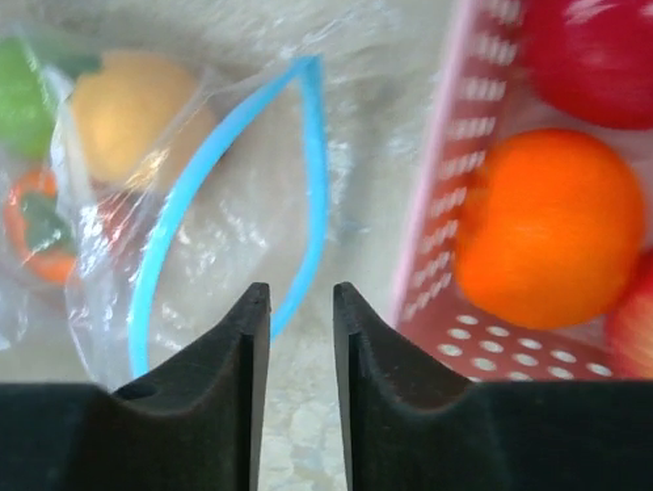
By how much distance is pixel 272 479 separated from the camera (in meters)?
0.372

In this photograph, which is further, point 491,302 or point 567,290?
point 491,302

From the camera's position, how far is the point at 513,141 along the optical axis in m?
0.194

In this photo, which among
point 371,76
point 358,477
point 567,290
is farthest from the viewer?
point 371,76

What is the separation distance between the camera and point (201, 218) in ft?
1.122

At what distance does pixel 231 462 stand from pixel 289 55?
0.247 m

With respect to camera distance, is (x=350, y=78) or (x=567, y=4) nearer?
(x=567, y=4)

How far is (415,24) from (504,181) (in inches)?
4.26

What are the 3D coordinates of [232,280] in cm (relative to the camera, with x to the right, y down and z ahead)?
(-6.3, 2.3, 34.3)

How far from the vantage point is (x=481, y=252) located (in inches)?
7.69

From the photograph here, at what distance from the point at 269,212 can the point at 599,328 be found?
18.7 centimetres

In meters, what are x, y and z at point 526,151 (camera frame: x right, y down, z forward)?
(0.072, -0.034, 0.187)

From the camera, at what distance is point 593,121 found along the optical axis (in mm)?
176

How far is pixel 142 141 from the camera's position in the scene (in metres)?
0.259

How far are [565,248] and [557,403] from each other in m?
0.155

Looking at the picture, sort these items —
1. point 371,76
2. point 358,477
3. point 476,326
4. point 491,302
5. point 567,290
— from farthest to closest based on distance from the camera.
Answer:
point 371,76
point 476,326
point 491,302
point 567,290
point 358,477

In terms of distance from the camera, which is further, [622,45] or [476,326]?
[476,326]

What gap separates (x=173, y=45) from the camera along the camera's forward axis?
0.319 metres

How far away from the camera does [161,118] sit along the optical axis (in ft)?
0.866

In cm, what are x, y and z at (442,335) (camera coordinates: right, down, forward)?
(5.2, 4.0, 23.3)

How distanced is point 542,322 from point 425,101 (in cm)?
12.3

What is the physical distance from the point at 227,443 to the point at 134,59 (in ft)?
0.812

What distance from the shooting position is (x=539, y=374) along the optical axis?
0.717 ft
